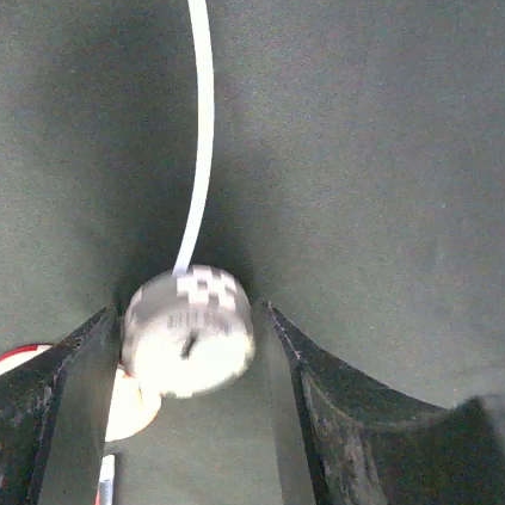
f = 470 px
The white striped poker chip located at (135, 410), left or right of the fingertips, and how much?
Left: 0.8 in

